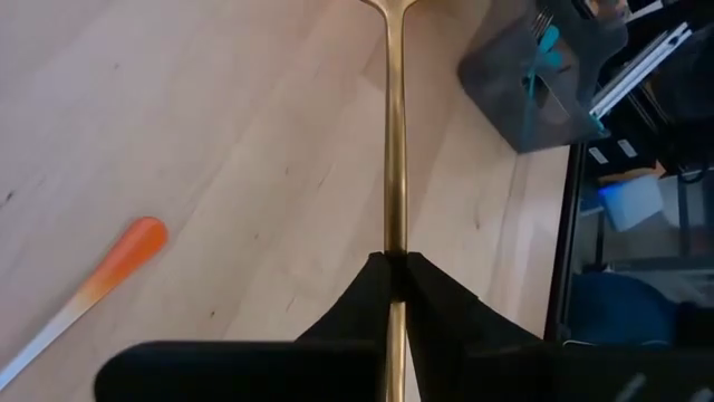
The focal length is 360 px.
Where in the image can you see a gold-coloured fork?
(391, 134)

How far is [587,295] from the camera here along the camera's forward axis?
2.076 feet

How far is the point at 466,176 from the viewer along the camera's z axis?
328mm

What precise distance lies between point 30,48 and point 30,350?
0.138 meters

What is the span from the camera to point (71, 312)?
0.521ft

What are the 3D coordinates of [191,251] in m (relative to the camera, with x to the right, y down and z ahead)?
(-0.090, 0.025, 0.191)

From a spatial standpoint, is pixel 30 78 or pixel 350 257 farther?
pixel 350 257

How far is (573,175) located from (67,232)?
478 mm

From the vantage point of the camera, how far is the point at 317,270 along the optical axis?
0.751 ft

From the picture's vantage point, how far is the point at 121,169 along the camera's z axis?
18.1 centimetres

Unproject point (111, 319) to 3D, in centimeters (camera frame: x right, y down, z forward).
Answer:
(-11.6, 5.4, 16.7)

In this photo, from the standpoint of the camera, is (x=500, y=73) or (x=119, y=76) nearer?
(x=119, y=76)

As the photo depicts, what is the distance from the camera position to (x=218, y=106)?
0.703ft

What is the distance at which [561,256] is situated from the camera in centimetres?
38.5

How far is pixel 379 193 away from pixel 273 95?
0.330 feet

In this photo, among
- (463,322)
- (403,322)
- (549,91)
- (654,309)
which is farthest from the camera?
(654,309)

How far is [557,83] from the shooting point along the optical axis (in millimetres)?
296

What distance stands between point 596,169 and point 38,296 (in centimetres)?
76.8
